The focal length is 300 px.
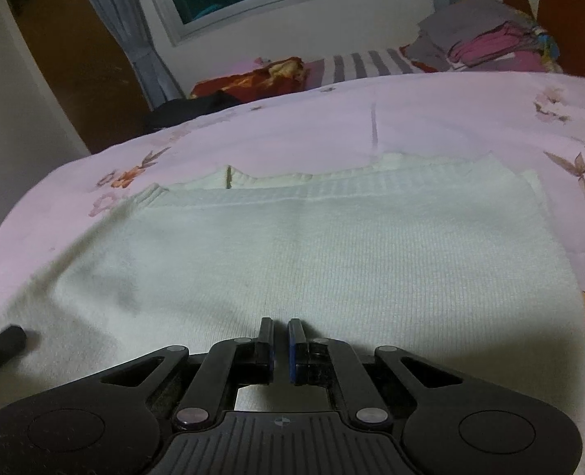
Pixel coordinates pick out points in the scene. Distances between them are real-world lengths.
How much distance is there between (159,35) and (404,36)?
4.895 feet

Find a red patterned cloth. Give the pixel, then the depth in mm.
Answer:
(258, 77), 1212 mm

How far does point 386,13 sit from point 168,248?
5.892 ft

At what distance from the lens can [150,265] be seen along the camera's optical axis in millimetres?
229

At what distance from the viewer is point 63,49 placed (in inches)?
57.51

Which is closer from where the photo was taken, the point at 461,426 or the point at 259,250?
the point at 461,426

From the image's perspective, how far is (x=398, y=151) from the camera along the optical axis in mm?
248

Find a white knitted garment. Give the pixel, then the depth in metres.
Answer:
(323, 249), 0.196 metres

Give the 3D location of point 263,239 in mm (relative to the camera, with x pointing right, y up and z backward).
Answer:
(-21, -1, -218)

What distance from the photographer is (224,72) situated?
168.7cm

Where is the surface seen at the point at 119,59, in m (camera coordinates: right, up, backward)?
(-1.160, 1.239, -1.577)

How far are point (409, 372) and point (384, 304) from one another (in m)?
0.09

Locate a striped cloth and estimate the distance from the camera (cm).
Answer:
(364, 63), 131.3 cm

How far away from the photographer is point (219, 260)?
0.704 ft

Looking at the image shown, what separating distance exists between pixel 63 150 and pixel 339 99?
2.66 meters

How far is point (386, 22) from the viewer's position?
1363 millimetres

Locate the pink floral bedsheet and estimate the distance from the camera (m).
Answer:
(425, 110), 0.289 m

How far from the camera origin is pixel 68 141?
2.03 meters

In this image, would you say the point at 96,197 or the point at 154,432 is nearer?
the point at 154,432

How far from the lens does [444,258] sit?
164 mm

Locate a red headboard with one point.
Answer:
(569, 16)

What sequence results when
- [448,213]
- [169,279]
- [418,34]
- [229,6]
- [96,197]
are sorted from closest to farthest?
[448,213] < [169,279] < [96,197] < [418,34] < [229,6]
